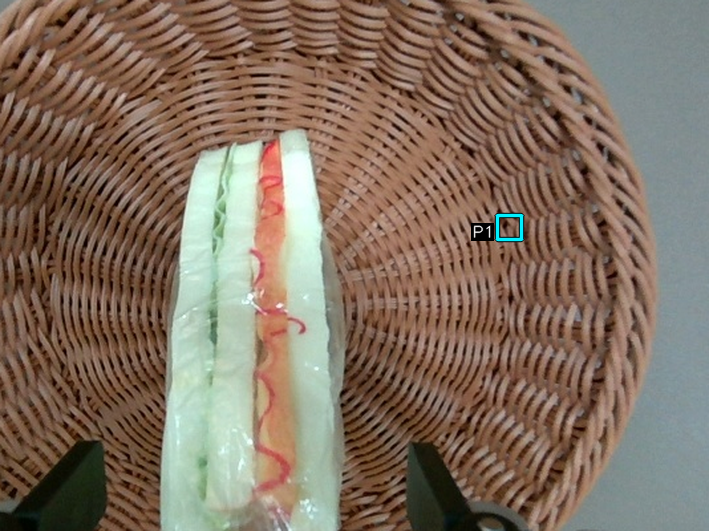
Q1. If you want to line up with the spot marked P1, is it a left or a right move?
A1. Pretty sure it's right.

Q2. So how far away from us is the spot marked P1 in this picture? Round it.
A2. About 23 cm.

